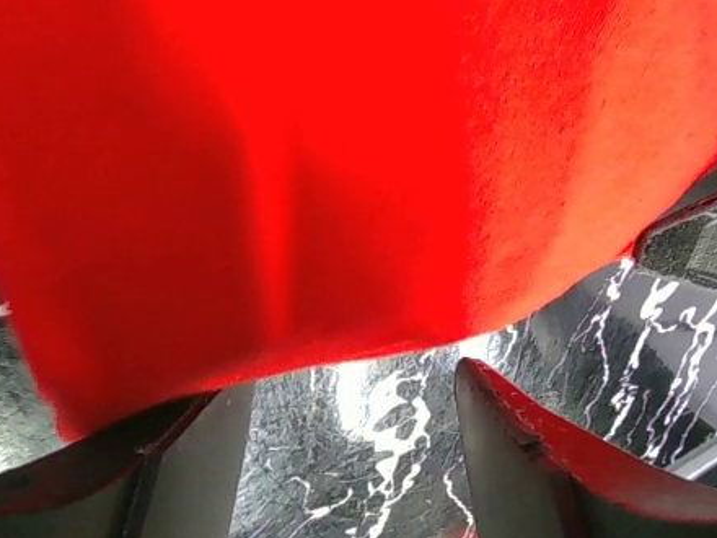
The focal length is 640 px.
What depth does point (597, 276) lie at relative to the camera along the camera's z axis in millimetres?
223

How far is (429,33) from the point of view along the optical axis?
115mm

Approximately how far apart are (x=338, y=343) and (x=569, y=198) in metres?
0.06

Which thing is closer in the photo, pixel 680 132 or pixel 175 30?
pixel 175 30

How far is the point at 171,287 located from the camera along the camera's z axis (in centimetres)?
11.7

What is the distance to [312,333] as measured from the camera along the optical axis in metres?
0.14

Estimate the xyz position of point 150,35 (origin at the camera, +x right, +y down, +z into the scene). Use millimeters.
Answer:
(-31, -35, 97)

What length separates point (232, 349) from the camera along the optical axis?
12.9cm

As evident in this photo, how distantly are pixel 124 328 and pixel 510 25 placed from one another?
0.09 meters

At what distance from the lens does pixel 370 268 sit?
13.3 centimetres

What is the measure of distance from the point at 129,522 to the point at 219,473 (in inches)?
1.91

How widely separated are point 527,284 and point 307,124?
70mm

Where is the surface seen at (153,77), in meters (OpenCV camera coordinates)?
(-0.032, -0.030, 0.100)

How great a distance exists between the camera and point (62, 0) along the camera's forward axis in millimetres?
89

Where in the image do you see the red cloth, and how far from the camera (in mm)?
[323,106], 115 mm

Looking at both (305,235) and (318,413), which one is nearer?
(305,235)

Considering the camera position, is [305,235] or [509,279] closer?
[305,235]

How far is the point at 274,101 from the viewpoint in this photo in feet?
0.36
